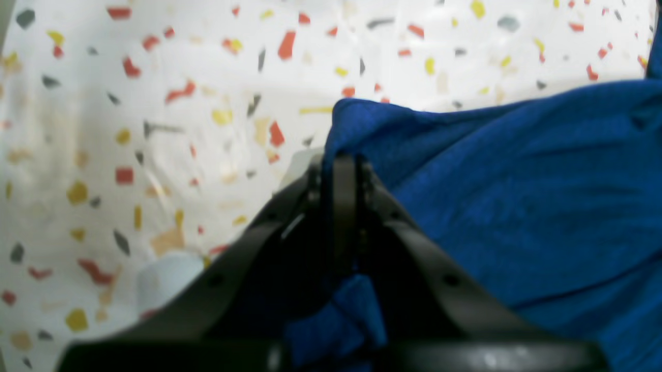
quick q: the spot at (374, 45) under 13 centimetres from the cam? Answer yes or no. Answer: no
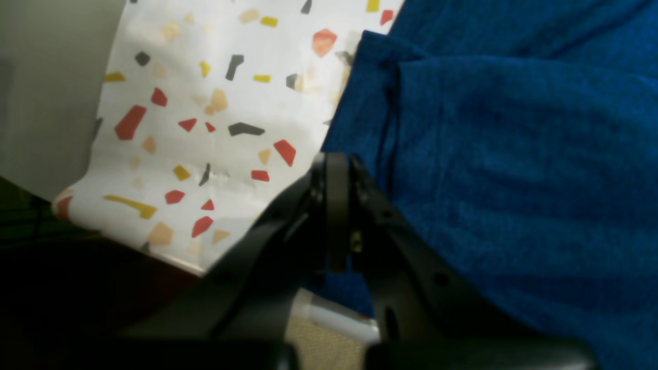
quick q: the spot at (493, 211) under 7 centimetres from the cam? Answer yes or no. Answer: no
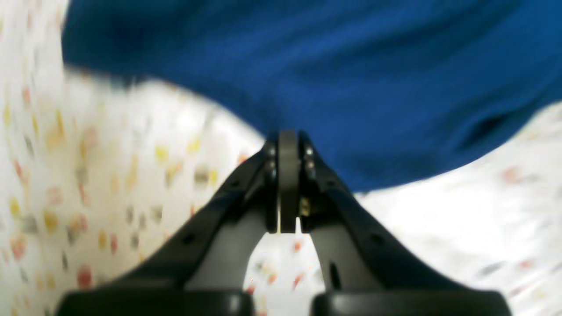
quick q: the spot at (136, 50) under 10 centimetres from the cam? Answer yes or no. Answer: no
